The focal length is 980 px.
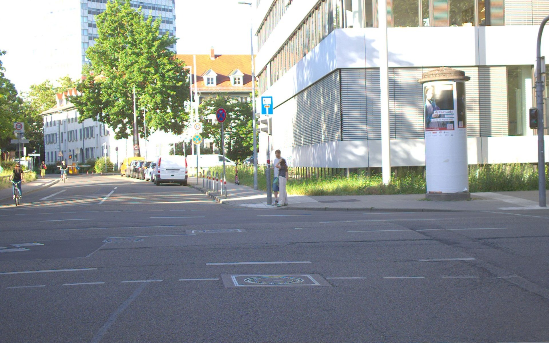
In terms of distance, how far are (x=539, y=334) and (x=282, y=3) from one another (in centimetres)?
6467

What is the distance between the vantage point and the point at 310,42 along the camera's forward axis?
5561 centimetres

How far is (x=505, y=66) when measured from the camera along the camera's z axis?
42726 millimetres

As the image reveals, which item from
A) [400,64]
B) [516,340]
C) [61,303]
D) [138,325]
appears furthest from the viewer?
[400,64]

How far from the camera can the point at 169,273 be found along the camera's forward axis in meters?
12.9

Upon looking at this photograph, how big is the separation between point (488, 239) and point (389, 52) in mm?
25609

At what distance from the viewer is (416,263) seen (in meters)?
13.7

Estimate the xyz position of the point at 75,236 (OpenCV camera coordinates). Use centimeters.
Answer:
(-403, 139, 2005)

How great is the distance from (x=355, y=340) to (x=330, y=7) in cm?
4049

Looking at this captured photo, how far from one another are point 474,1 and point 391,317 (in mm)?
40676

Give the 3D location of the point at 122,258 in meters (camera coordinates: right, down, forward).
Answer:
(-2.31, 1.38, 15.10)

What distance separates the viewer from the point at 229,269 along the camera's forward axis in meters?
13.2

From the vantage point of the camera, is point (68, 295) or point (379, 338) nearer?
point (379, 338)

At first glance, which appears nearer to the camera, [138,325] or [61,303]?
[138,325]

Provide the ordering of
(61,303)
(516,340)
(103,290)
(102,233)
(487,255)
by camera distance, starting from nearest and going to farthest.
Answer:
(516,340)
(61,303)
(103,290)
(487,255)
(102,233)

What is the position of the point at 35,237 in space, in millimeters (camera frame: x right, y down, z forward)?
(-4791, 1396, 19769)

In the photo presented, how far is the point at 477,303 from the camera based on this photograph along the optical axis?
10.2m

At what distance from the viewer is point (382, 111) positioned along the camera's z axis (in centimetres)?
4230

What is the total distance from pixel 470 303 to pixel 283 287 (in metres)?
2.22

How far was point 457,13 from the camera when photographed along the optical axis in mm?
42566

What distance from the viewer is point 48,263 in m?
14.7

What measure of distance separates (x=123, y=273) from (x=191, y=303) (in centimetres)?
303

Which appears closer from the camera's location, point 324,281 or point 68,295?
point 68,295
